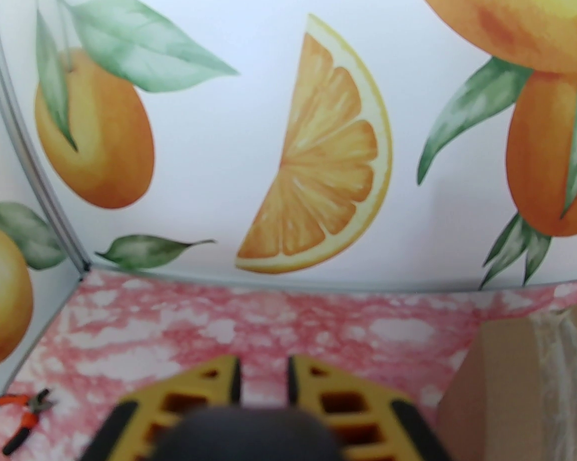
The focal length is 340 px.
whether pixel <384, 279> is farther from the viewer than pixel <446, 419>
Yes
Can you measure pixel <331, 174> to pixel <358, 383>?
322 mm
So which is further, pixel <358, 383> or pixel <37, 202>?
Pixel <37, 202>
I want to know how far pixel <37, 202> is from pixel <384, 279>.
651 mm
